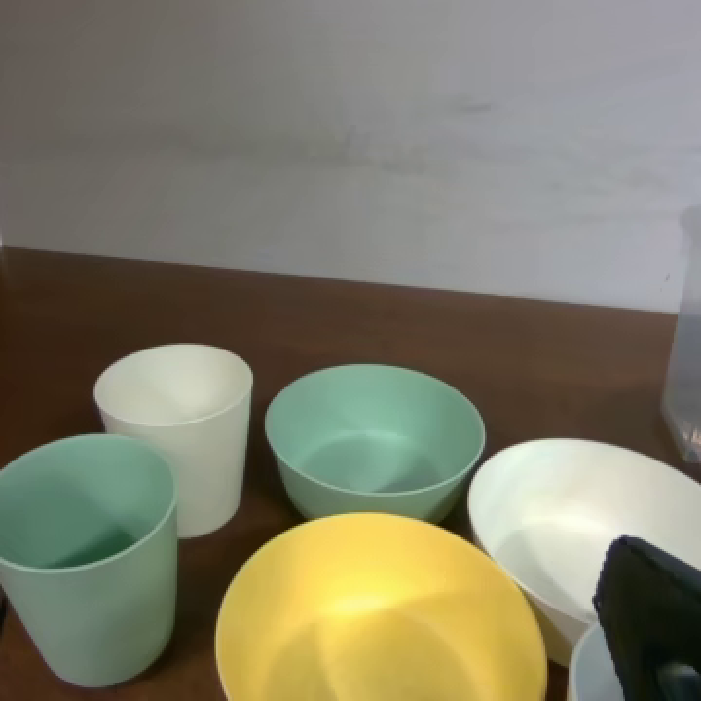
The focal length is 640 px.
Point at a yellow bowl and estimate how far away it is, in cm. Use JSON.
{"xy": [374, 614], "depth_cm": 28.7}
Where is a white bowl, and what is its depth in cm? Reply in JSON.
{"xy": [565, 493], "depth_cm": 34.1}
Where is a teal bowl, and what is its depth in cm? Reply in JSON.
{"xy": [374, 429], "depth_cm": 41.0}
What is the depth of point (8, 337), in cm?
54.1
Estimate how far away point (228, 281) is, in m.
0.646
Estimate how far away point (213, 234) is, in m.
0.660
